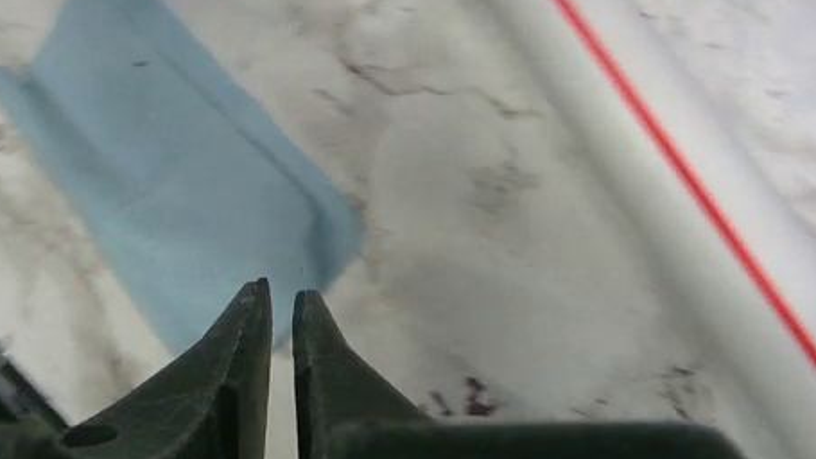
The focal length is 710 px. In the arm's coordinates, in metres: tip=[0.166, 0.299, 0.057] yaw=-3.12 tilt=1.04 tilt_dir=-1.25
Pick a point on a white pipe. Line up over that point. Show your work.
White pipe: at (791, 327)
Going straight down, the gripper lands at: (363, 301)
Gap right in the picture ≈ 0.093 m
Gap up in the picture ≈ -0.005 m
Picture right, in the arm's axes = (cos(yaw), sin(yaw)) = (cos(-3.12), sin(-3.12)) = (-1.000, -0.022)
Picture up, in the arm's axes = (-sin(yaw), cos(yaw)) = (0.022, -1.000)
Move = gap right × picture right + gap up × picture up = 0.093 × (-1.000, -0.022) + (-0.005) × (0.022, -1.000) = (-0.093, 0.003) m
Goal = tip + move = (0.166, 0.299) + (-0.093, 0.003) = (0.073, 0.302) m
Distance to move = √((-0.093)² + 0.003²) = 0.093 m
Lined up already (within 0.02 m)? 0.093 ≥ 0.02, so no
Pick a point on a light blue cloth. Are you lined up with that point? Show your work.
Light blue cloth: at (201, 201)
Going straight down, the gripper lands at: (363, 301)
Gap right in the picture ≈ -0.051 m
Gap up in the picture ≈ 0.030 m
Picture right, in the arm's axes = (cos(yaw), sin(yaw)) = (cos(-3.12), sin(-3.12)) = (-1.000, -0.022)
Picture up, in the arm's axes = (-sin(yaw), cos(yaw)) = (0.022, -1.000)
Move = gap right × picture right + gap up × picture up = -0.051 × (-1.000, -0.022) + 0.030 × (0.022, -1.000) = (0.052, -0.029) m
Goal = tip + move = (0.166, 0.299) + (0.052, -0.029) = (0.218, 0.270) m
Distance to move = √(0.052² + (-0.029)²) = 0.060 m
Lined up (within 0.02 m)? 0.060 ≥ 0.02, so no
